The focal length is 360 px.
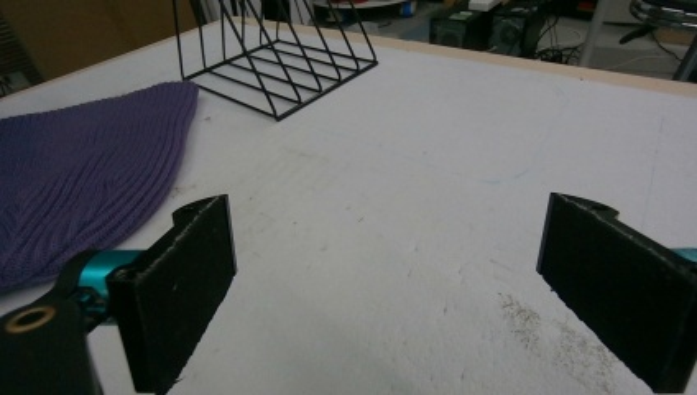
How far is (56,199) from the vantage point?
0.274 metres

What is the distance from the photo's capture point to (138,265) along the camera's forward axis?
66 mm

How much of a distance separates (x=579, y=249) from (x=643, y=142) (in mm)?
259

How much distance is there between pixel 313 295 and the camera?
7.80 inches

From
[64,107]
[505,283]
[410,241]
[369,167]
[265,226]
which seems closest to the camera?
[505,283]

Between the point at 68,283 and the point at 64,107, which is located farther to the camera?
the point at 64,107

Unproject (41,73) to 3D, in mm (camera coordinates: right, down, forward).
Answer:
(-1381, -557, 1599)

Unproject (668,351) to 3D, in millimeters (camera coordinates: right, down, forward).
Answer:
(55, 26, 61)

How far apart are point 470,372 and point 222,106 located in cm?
34.6

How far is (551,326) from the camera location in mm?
172

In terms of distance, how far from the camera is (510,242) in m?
0.212

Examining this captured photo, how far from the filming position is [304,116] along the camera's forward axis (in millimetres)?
352

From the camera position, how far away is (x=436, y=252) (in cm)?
21.2

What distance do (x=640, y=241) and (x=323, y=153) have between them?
9.81 inches

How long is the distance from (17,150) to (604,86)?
564mm

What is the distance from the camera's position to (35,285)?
0.221m

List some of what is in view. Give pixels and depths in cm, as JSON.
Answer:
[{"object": "beanie", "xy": [78, 185], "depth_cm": 28.6}]

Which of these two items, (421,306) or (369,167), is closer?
(421,306)
